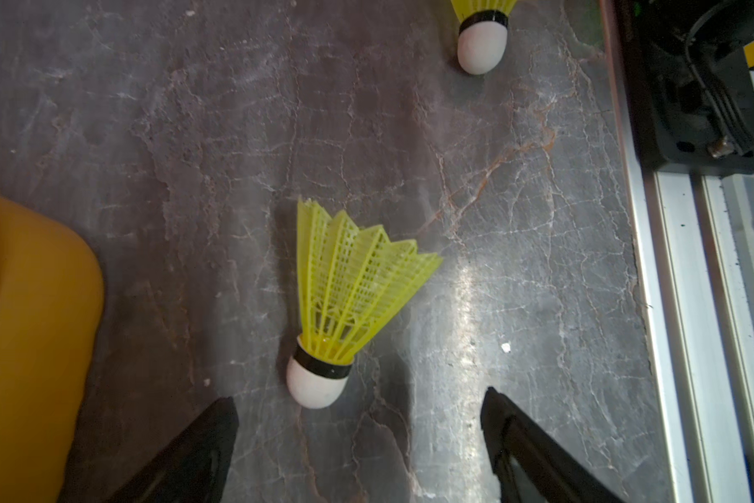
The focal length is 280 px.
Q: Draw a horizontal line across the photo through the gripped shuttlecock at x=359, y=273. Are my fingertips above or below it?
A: below
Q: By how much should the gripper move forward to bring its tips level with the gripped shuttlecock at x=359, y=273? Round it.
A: 2 cm
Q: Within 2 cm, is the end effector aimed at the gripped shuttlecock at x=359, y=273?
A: no
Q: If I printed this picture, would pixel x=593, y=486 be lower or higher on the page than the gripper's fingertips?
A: lower
